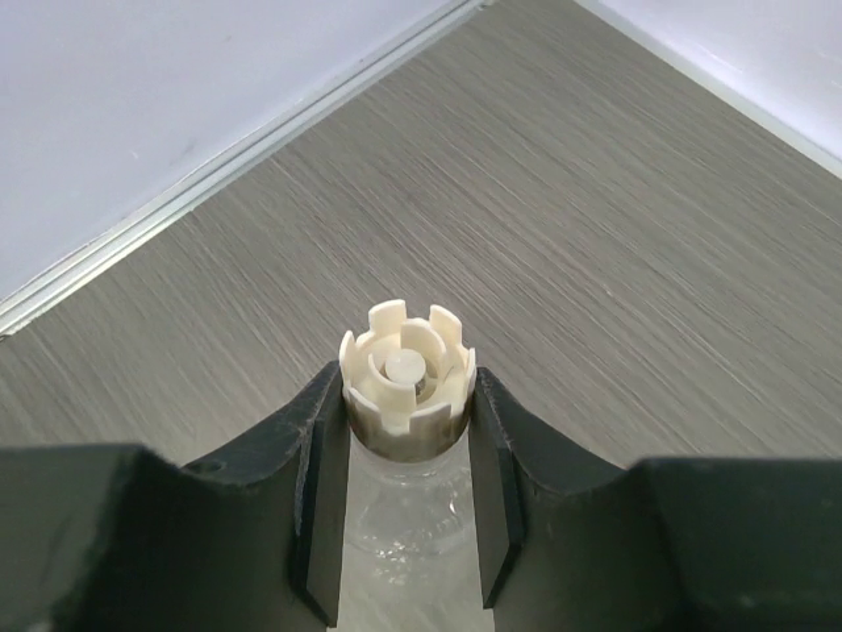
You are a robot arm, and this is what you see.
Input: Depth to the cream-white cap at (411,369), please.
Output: 12.4 cm from the camera.
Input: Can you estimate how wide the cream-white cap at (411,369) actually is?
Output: It measures about 3.2 cm.
